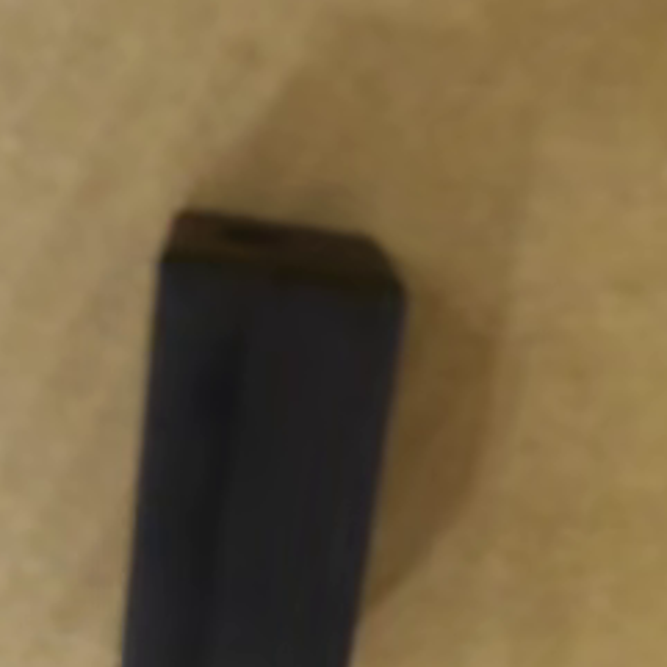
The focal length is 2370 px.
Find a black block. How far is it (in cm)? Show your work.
Pixel: (275, 347)
Opposite edges: (138, 494), (369, 524)
Size in the image = √((369 - 138)² + (524 - 494)²) = 233 px
True size ≈ 1.3 cm
Depth = focal length × true size / size in the image = 2370 × 1.3 / 233 = 13.2 cm
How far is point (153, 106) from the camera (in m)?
0.137
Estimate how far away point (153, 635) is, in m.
0.129
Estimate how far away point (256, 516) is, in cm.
12.7
